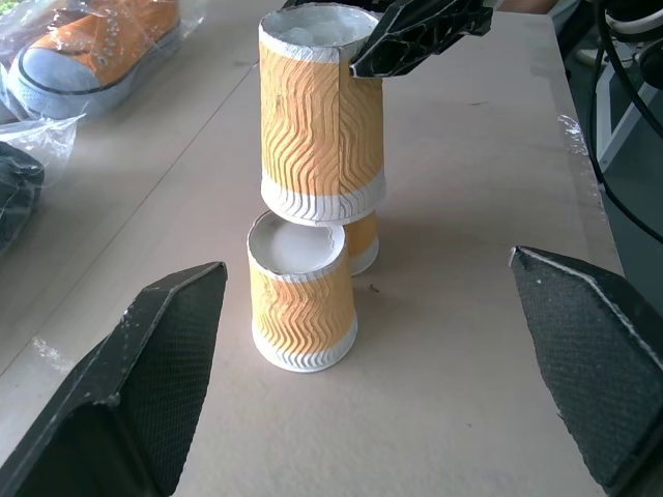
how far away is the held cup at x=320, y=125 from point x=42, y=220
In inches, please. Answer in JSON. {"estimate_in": 10.9}
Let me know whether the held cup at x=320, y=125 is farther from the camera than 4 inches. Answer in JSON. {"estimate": true}
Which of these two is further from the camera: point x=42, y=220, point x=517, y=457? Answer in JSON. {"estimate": "point x=42, y=220"}
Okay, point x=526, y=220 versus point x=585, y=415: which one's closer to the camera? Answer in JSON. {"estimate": "point x=585, y=415"}
